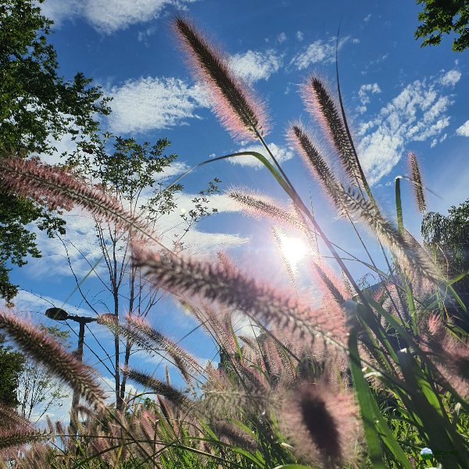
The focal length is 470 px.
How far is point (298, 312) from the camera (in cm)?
35.0
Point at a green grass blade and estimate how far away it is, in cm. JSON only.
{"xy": [364, 404], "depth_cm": 32.6}
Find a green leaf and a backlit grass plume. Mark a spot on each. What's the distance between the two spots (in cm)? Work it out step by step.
Green leaf: pixel (399, 207), depth ≈ 54.2 cm
Backlit grass plume: pixel (238, 294), depth ≈ 34.9 cm
Gap in the image plane ≈ 20.1 cm
Depth gap = 54.2 − 34.9 = 19.3 cm
Total distance = √(gap in the image plane² + depth gap²) = √(20.1² + 19.3²) = 27.9 cm
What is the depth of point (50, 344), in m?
0.556
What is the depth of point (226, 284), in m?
0.351
